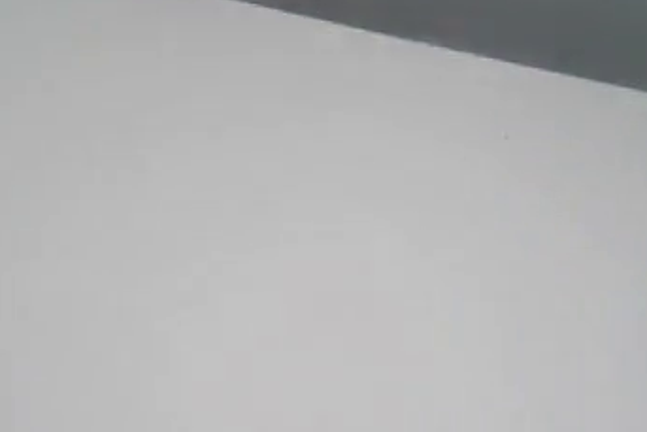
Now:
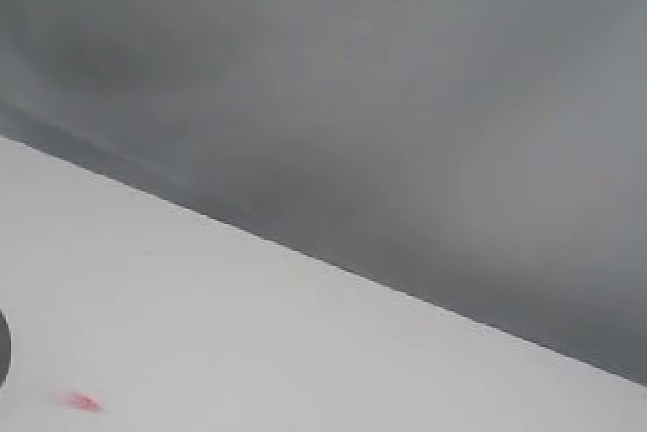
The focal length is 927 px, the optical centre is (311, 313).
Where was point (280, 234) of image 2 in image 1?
out of view
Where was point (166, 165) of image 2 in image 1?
out of view
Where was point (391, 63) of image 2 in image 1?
out of view
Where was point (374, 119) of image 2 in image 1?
out of view
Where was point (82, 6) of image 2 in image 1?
out of view
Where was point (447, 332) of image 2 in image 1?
[403, 78]
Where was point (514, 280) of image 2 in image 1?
out of view
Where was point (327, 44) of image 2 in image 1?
out of view
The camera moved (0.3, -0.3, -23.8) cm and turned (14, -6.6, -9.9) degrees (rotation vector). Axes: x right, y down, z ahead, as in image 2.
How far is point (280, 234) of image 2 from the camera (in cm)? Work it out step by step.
Match in image 1: out of view, so can't triangulate
Depth by eye ≈ 86.7 cm
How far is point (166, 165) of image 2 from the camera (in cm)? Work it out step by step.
Match in image 1: out of view, so can't triangulate
Depth by eye ≈ 88.8 cm
